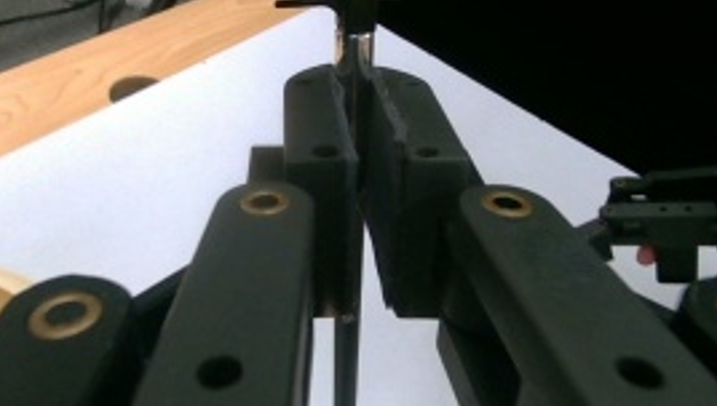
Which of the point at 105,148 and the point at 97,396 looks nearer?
the point at 97,396

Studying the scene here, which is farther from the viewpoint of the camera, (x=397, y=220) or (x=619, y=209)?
(x=619, y=209)

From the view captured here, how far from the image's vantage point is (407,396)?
32.9 centimetres

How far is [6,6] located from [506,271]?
1.856 meters

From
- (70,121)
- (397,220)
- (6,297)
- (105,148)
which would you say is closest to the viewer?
(397,220)

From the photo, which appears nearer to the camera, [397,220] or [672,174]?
[397,220]

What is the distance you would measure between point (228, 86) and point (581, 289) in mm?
440

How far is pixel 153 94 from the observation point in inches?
17.38

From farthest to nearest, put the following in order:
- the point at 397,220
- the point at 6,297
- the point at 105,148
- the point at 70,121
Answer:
the point at 70,121 → the point at 105,148 → the point at 6,297 → the point at 397,220

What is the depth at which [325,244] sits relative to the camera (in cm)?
9.4

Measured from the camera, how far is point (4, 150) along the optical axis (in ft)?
1.274

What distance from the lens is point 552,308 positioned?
0.207 feet

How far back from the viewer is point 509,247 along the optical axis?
0.073 m

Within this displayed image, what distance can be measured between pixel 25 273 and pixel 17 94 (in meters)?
0.186

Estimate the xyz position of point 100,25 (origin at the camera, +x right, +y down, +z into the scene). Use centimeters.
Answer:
(-73.3, -50.4, 157.2)

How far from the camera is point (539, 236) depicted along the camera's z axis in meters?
0.075

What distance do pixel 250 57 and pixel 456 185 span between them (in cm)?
45.5

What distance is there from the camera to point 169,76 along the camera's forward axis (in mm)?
492

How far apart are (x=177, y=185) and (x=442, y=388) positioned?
0.694 ft

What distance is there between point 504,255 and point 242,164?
361 mm

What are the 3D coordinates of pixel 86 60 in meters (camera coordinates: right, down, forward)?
(-0.234, -0.123, 0.479)

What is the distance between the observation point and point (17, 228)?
330 millimetres

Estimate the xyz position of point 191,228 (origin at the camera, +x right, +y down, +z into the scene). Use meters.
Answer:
(-0.107, 0.016, 0.366)
